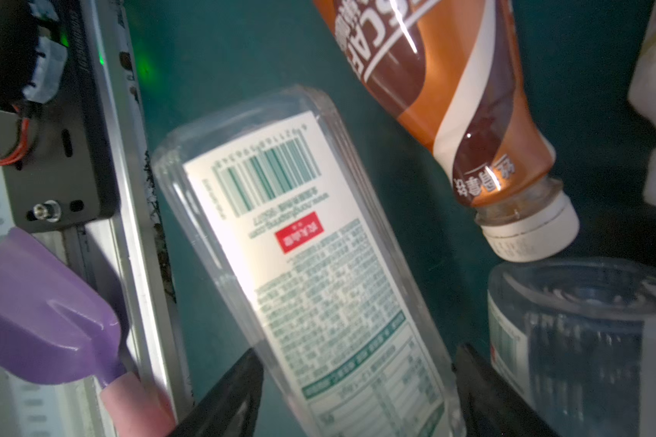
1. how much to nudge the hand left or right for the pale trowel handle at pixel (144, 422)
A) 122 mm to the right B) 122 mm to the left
B
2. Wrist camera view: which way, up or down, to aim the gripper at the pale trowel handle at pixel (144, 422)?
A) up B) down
B
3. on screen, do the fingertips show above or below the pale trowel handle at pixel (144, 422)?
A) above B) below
A
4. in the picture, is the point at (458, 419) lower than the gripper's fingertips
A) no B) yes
B
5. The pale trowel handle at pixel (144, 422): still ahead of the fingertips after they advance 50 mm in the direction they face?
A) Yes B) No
B
